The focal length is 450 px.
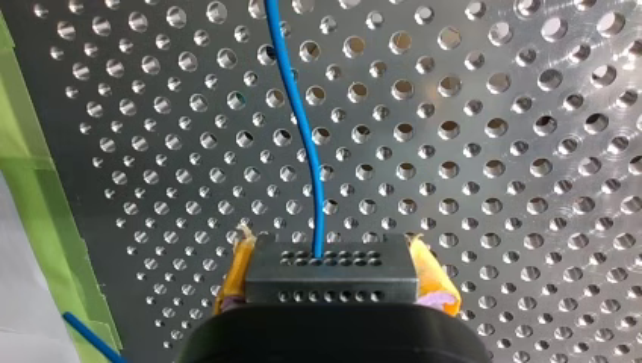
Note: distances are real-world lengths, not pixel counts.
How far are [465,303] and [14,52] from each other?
274mm

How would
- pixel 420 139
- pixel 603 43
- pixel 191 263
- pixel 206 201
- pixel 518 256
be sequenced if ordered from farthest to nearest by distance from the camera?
pixel 191 263, pixel 206 201, pixel 518 256, pixel 420 139, pixel 603 43

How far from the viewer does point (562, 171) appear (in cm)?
20.8

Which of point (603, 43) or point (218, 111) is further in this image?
point (218, 111)

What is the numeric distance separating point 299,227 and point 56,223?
0.516 feet

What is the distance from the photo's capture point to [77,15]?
0.218 meters

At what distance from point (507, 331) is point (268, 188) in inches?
6.17

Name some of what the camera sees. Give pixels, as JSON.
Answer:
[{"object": "grey connector", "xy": [333, 280]}, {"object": "blue cable", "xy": [303, 129]}]

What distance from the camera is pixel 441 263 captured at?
24.5 cm

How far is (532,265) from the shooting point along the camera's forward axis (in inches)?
9.23

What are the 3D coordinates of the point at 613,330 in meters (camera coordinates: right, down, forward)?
(0.155, 0.073, 0.244)

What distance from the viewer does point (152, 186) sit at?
0.847ft

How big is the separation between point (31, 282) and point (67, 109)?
0.150m

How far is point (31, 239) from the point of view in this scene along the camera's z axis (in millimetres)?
299

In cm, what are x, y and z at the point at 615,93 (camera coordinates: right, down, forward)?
(12.0, -4.2, 18.8)

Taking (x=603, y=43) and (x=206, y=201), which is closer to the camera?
(x=603, y=43)

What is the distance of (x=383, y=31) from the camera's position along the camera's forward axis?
19.4 centimetres

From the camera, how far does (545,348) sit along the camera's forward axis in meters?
0.259
